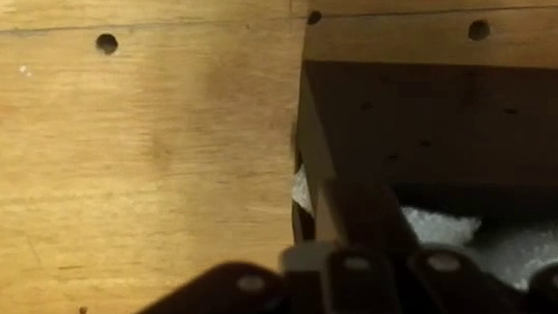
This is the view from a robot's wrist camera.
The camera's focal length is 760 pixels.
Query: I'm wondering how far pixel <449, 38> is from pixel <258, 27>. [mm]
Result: about 82 mm
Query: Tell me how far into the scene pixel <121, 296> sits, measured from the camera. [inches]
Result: about 14.6 in
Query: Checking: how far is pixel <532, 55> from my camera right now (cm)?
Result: about 33.6 cm
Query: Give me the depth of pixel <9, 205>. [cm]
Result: about 35.2 cm
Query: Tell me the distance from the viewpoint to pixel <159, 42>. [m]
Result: about 0.327 m
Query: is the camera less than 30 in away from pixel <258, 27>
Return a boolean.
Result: true
